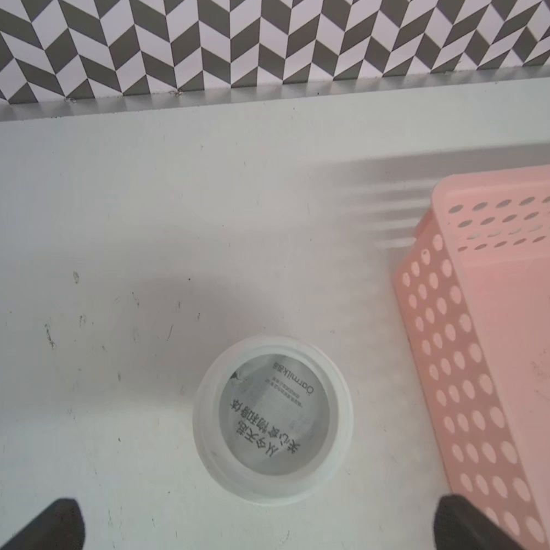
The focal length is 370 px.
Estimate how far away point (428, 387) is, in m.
0.240
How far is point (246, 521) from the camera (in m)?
0.215
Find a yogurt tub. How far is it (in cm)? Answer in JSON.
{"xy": [273, 402], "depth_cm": 17.1}
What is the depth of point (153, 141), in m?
0.314
